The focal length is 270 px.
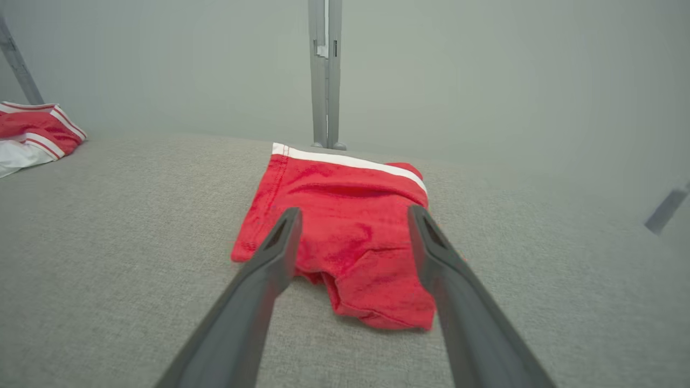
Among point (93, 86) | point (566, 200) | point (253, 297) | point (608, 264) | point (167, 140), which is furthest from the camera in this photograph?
point (93, 86)

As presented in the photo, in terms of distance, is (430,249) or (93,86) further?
(93,86)

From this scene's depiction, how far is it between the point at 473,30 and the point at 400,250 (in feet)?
1.979

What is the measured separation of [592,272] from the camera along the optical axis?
237mm

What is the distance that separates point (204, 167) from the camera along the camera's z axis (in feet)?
1.170

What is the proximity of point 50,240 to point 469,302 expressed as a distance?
0.355 m

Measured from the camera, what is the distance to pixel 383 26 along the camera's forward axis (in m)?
0.601

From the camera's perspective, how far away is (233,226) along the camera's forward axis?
26.0 cm

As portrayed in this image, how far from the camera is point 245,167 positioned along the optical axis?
0.363m

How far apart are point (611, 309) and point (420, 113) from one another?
57.0 cm

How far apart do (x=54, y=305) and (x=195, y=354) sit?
237 mm

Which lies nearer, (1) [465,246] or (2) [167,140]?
(1) [465,246]

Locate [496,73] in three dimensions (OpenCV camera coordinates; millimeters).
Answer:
(348, -277, 607)

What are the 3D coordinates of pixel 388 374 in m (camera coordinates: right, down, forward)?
(0.027, 0.113, 0.164)

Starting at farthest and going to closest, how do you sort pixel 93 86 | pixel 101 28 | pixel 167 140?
1. pixel 93 86
2. pixel 101 28
3. pixel 167 140

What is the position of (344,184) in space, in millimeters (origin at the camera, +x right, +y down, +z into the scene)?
(-1, -7, 240)

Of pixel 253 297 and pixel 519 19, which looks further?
pixel 519 19

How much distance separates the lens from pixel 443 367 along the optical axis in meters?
0.168

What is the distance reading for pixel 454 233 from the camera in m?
0.268

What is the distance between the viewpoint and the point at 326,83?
0.692 m

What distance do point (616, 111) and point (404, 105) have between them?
492 millimetres

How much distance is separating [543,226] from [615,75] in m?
0.554

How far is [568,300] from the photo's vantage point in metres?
0.211
